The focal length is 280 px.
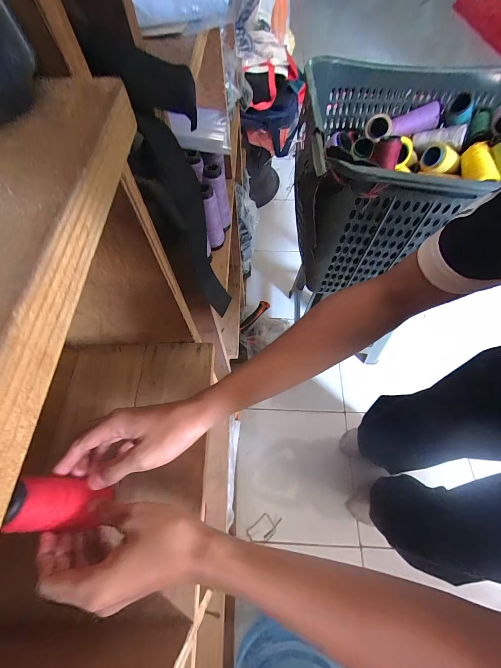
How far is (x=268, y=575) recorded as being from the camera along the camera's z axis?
0.216 metres

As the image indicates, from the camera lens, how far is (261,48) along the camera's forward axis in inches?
41.08

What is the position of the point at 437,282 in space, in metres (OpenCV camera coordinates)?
(0.183, -0.050, 0.269)

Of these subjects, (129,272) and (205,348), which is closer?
(129,272)

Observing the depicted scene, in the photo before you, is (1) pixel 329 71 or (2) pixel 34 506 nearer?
(2) pixel 34 506

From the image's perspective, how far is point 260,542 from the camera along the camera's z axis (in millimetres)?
840

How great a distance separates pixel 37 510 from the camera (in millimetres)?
220

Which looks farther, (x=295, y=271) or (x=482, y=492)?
(x=295, y=271)

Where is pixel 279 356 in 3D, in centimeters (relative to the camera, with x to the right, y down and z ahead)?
(3.2, 2.5, 30.4)

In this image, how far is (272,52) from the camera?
3.413 ft

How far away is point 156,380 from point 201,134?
0.409 metres

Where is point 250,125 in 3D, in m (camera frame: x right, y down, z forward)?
(0.001, -0.832, 1.098)

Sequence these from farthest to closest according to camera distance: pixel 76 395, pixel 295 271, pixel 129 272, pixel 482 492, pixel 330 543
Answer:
1. pixel 295 271
2. pixel 330 543
3. pixel 482 492
4. pixel 76 395
5. pixel 129 272

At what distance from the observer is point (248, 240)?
869 mm

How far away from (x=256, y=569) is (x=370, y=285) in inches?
11.43

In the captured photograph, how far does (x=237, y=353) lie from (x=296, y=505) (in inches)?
37.05

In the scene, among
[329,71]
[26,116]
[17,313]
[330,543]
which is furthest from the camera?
[330,543]

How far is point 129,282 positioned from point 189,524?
24.2cm

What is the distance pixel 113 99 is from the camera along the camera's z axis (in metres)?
0.138

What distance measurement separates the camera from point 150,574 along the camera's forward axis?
214 millimetres

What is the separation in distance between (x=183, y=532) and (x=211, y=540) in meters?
0.024

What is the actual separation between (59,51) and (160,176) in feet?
0.359

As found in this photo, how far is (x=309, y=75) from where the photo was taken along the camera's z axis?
523 millimetres
